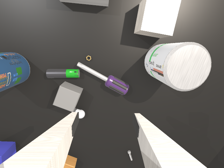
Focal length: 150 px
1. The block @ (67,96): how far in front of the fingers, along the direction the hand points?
Estimated 0.138 meters.
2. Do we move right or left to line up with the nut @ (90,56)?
left
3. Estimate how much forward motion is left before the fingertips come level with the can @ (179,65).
Roughly 0.079 meters.
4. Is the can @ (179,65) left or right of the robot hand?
Pretty sure it's right.
